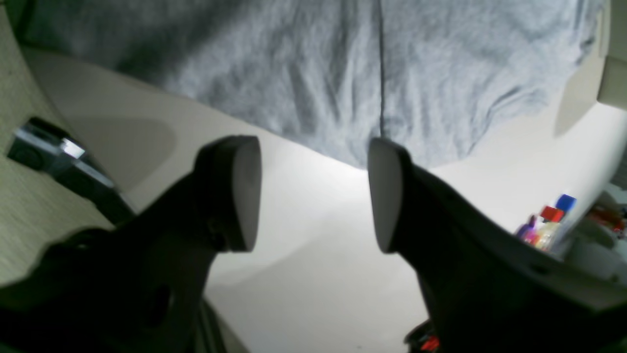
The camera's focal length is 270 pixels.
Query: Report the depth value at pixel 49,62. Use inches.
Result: 4.3 inches
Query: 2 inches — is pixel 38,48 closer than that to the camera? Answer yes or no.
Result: No
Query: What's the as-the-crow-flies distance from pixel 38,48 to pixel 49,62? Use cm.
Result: 0.6 centimeters
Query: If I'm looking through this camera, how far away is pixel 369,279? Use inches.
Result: 13.9 inches
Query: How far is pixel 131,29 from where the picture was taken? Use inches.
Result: 4.6 inches
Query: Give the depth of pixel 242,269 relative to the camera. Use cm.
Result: 22.1 centimeters
